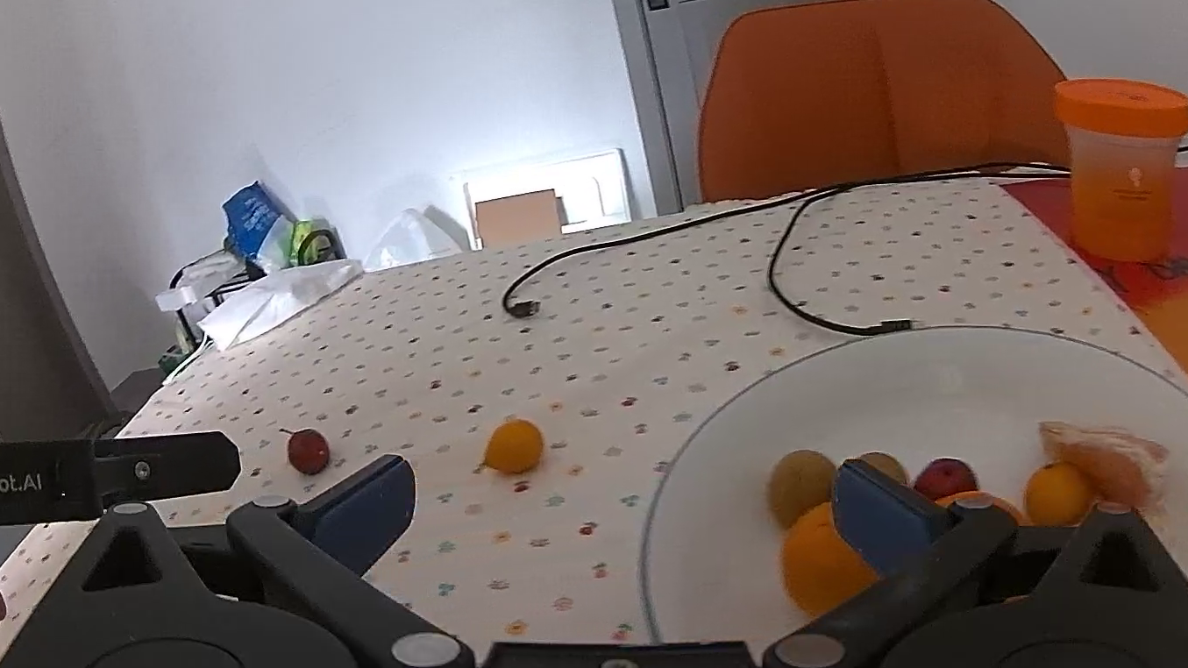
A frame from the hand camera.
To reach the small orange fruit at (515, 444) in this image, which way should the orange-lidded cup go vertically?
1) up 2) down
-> 2) down
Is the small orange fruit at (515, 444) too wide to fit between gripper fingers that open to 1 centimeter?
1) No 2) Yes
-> 2) Yes
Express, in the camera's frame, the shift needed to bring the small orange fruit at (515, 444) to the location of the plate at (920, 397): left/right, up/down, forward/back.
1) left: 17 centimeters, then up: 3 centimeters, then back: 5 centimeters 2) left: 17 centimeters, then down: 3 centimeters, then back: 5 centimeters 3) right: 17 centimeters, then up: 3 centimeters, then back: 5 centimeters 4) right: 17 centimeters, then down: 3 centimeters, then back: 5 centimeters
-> 3) right: 17 centimeters, then up: 3 centimeters, then back: 5 centimeters
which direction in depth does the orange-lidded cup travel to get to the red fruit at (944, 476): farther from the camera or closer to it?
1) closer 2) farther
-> 1) closer
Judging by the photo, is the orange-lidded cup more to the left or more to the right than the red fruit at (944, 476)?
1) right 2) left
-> 1) right
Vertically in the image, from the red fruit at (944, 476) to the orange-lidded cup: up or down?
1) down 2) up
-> 2) up
